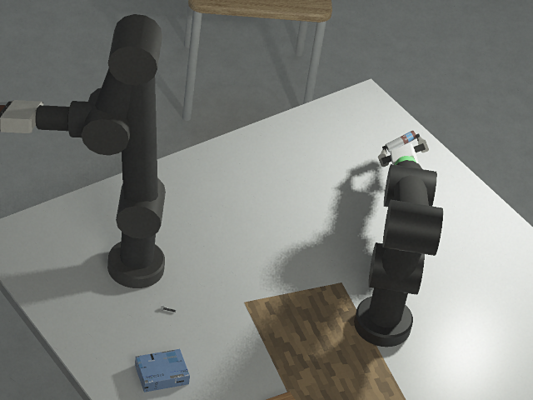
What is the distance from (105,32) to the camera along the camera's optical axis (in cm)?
531.1

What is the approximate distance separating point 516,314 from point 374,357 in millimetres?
344

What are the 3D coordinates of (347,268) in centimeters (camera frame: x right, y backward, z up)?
(17.2, -332.5, -14.6)

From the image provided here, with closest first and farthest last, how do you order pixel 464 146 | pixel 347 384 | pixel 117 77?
pixel 117 77 < pixel 347 384 < pixel 464 146

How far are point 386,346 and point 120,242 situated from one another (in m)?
0.591

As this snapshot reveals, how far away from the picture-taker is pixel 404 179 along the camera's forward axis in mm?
3207

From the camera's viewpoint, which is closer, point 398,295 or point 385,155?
point 398,295

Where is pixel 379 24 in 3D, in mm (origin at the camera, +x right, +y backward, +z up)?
(398, -5525, 619)

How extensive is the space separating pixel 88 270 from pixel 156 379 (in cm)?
33.9

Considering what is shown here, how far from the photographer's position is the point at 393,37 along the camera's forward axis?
5.478 meters

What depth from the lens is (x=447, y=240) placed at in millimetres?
3424

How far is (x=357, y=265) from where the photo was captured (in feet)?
10.945

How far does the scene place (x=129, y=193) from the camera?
306.9 cm

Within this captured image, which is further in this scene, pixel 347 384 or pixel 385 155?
pixel 385 155

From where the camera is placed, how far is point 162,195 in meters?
3.131

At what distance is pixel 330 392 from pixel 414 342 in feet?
0.761

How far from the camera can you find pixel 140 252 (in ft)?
10.408
